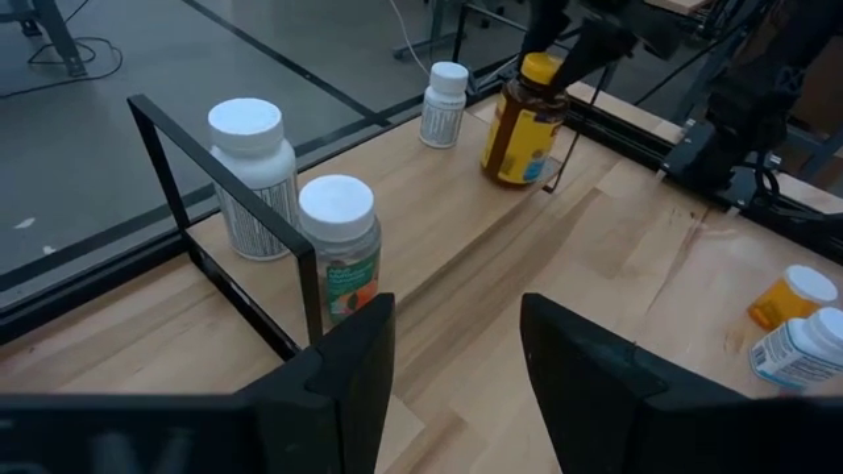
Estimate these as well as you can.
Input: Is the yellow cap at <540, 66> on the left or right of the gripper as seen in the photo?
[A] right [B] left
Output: [A] right
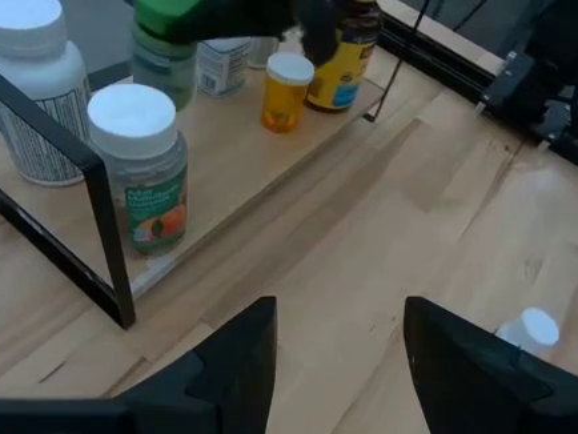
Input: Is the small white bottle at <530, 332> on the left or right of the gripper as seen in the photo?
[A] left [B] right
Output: [B] right
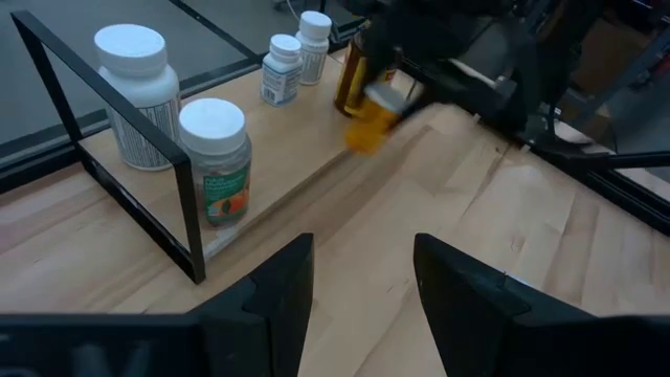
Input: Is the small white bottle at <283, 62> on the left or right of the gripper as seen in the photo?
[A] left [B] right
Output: [A] left
